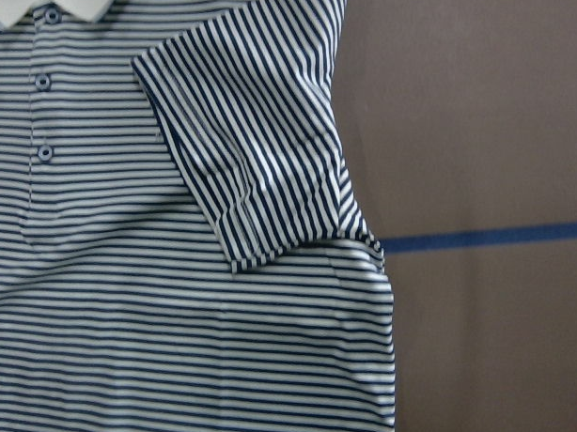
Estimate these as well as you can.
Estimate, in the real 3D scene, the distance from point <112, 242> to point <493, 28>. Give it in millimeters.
Around 277 mm
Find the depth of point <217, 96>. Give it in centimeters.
Around 28.5 cm
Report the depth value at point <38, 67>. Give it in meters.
Around 0.306 m
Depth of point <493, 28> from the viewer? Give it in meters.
Around 0.268 m
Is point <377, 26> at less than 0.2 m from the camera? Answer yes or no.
No
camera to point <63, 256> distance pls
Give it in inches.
Around 11.4 in
